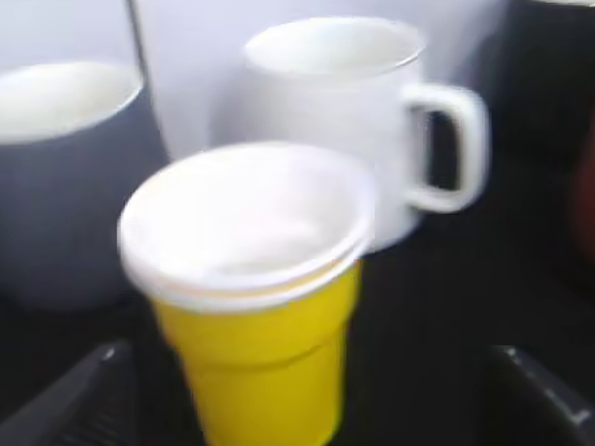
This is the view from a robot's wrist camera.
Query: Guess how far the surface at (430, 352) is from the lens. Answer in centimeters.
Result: 28.9 cm or so.
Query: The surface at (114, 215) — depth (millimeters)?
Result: Estimated at 327 mm.
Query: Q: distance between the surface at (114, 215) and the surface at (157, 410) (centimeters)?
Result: I get 10.1 cm.
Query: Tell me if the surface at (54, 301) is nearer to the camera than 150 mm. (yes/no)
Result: No
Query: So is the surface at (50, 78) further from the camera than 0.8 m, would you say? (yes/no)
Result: No
